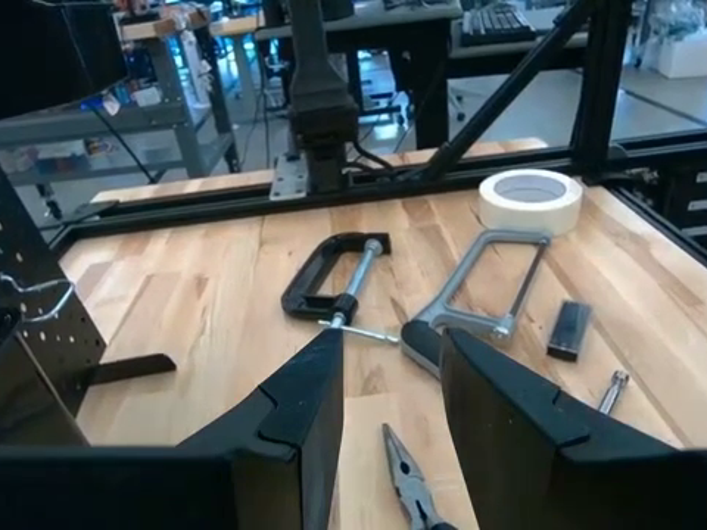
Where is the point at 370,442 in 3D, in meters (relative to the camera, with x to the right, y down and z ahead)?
(0.012, 0.124, 0.331)

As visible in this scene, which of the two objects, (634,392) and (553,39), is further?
(553,39)

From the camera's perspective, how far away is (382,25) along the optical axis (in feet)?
3.43

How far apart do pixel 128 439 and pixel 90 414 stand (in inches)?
2.01

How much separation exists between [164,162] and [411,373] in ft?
7.11

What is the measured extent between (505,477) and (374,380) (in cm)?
31.6

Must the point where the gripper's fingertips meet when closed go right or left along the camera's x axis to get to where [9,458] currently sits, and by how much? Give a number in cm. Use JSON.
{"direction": "left", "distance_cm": 3.6}

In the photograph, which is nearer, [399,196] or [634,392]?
[634,392]

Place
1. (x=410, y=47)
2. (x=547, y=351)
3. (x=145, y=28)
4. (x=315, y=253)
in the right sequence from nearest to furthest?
(x=547, y=351) < (x=315, y=253) < (x=410, y=47) < (x=145, y=28)

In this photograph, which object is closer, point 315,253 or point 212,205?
point 315,253

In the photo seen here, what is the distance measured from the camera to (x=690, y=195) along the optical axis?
698 mm

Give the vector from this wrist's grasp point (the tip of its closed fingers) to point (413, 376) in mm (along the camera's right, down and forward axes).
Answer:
(37, 69, 271)

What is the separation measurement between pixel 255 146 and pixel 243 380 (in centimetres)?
295.2

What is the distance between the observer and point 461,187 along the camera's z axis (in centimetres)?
67.6

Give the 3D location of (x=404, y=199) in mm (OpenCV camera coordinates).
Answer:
(72, -92, 672)

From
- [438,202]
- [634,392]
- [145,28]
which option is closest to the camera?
[634,392]

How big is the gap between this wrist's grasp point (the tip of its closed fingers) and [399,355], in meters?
0.30

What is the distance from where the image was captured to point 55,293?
36.2 centimetres

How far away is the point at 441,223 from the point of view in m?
0.60

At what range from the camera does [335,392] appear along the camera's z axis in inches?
3.16

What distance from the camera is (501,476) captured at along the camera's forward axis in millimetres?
74

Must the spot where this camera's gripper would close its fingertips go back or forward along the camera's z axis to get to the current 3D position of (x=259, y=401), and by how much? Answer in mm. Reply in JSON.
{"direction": "back", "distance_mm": 40}

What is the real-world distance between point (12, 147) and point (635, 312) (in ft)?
8.24

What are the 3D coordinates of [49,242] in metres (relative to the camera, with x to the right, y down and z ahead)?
(-0.412, -0.031, 0.643)

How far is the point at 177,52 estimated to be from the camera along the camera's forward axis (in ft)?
7.02

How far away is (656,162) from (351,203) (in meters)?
0.44

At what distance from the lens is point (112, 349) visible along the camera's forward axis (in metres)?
0.45
